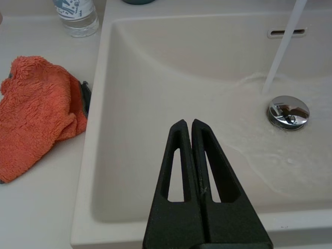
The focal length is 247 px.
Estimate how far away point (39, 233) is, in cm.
26.7
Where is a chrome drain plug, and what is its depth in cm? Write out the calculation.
Position in the image: (288, 112)
Edge pixels: (268, 105), (307, 120)
Size in pixels = √((307 − 268)² + (120 − 105)²) = 42 px
Real size ≈ 6.7 cm
Distance = focal length × real size / size in pixels = 247 × 6.7 / 42 = 39.4 cm
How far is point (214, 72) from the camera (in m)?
0.459
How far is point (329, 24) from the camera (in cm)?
41.5
